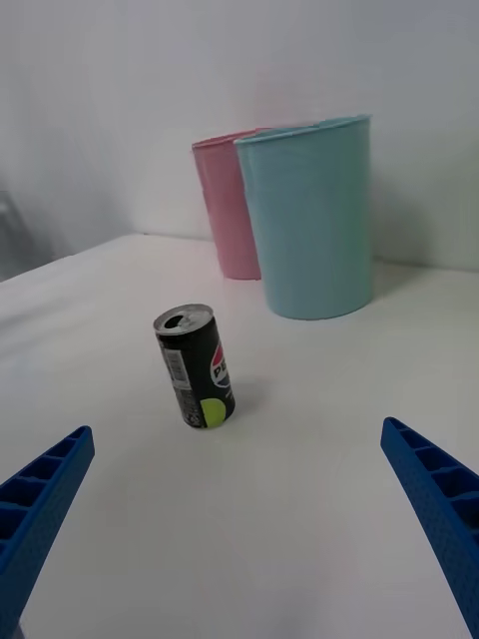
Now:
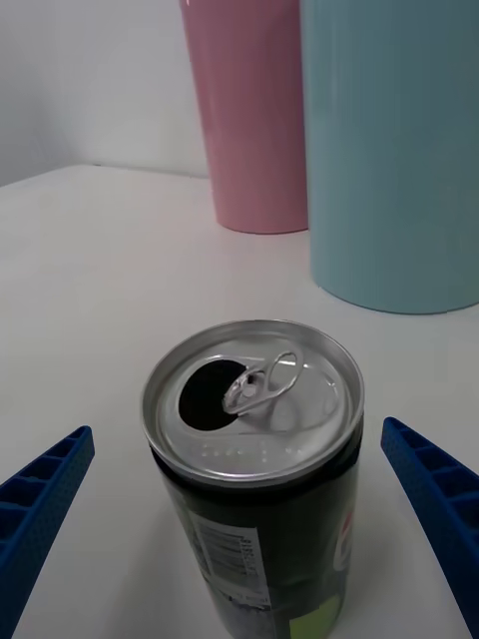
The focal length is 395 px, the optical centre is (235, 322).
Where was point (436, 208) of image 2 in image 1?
[310, 263]
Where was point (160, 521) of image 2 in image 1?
[167, 401]
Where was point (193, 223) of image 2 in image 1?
[206, 274]
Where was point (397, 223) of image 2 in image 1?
[294, 271]
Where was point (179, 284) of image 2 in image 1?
hidden
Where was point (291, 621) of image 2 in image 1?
[201, 401]
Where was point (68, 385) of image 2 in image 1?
[128, 358]
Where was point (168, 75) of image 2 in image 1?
[193, 177]
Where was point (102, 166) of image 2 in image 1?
[150, 234]
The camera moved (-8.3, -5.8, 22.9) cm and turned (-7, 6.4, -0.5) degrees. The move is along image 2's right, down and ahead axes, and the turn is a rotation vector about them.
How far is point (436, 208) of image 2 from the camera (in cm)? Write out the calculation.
In image 1: (310, 263)
Lens distortion: small
Without the rotation = (310, 263) rotated by (7, -6.4, 0.5) degrees = (267, 214)
Shift in x = 267 - 436 = -169 px
Pixels from centre = 267 - 235 = 32 px
Depth = (focal length * move right - pixels from centre * move ahead) / shift = (395 * (-8.3) - 32 * 22.9) / (-169) = (-3278.5 - 732.8) / (-169) = -4011.3 / (-169) = 23.7 cm
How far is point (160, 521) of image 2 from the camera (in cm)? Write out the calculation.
In image 1: (167, 401)
Lens distortion: small
Without the rotation = (167, 401) rotated by (7, -6.4, 0.5) degrees = (122, 352)
Shift in y = 352 - 521 = -169 px
Pixels from centre = 352 - 322 = 30 px
Depth = (focal length * move down - pixels from centre * move ahead) / shift = (395 * (-5.8) - 30 * 22.9) / (-169) = (-2291 - 687) / (-169) = -2978 / (-169) = 17.6 cm
